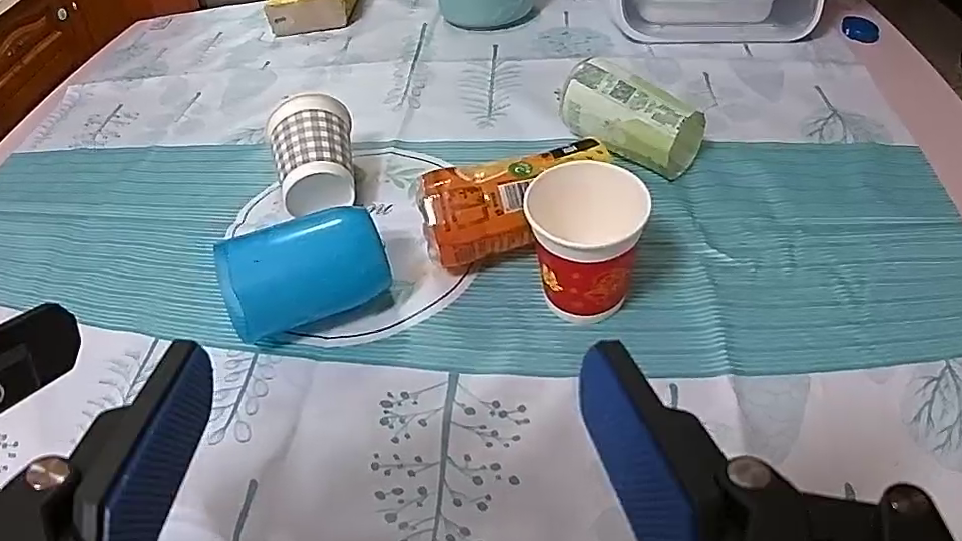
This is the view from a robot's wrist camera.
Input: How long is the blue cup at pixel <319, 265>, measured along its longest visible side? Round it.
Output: I make the blue cup at pixel <319, 265> about 0.10 metres.
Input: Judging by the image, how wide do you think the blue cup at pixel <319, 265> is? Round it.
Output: It measures about 0.06 metres.
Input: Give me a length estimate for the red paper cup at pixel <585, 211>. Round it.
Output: Approximately 0.09 metres.
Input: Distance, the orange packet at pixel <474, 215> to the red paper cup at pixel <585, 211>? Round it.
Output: I get 0.07 metres.
